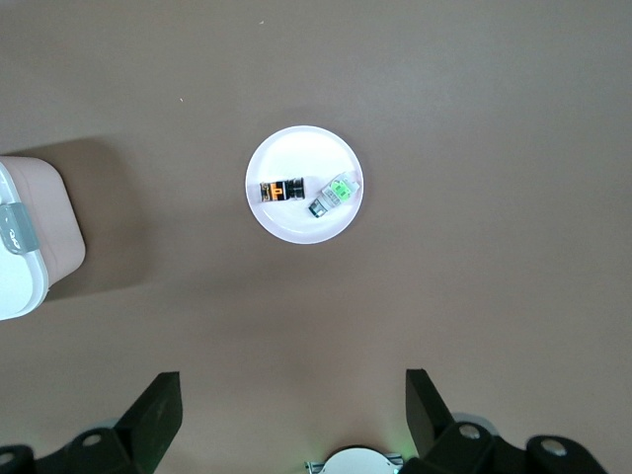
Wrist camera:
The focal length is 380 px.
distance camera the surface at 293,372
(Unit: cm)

roughly 69.6 centimetres

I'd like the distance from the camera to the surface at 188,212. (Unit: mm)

roughly 629 millimetres

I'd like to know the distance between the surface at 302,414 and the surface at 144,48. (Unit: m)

roughly 0.675 metres

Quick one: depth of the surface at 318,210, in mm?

roughly 598 millimetres

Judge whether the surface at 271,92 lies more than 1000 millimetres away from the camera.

no

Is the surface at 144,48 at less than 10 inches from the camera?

no

